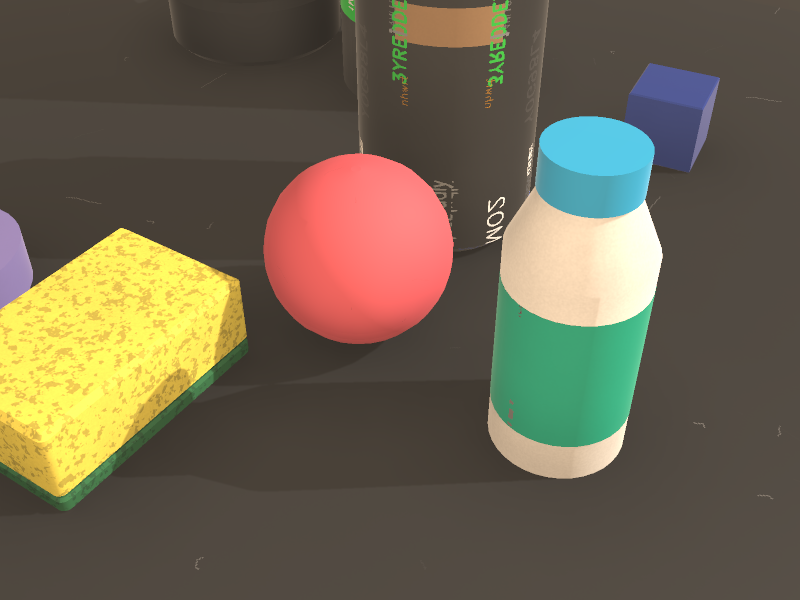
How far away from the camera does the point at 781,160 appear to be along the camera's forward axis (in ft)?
1.493

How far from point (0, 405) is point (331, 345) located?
11.7cm

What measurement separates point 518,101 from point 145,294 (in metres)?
0.151

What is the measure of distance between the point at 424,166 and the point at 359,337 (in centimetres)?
7.5

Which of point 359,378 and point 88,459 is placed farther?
point 359,378

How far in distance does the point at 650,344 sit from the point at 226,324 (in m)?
0.153

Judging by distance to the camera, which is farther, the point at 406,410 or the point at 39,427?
the point at 406,410

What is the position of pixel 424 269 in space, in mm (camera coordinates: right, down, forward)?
(8, -10, 325)

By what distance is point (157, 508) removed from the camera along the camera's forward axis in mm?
303

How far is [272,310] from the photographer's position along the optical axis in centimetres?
37.4

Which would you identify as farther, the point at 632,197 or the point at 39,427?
the point at 39,427

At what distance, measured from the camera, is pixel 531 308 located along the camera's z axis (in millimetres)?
274

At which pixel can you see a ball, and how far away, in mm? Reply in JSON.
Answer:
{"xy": [358, 248], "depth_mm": 315}

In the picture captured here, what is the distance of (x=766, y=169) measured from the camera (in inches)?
17.69

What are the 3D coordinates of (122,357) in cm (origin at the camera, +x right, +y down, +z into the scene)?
(-8.6, 1.8, 30.5)

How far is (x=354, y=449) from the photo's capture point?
32.1cm

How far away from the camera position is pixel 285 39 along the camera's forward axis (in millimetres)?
519

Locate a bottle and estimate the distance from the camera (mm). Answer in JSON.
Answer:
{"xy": [574, 300], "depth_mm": 265}

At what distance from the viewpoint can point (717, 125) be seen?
0.480 meters
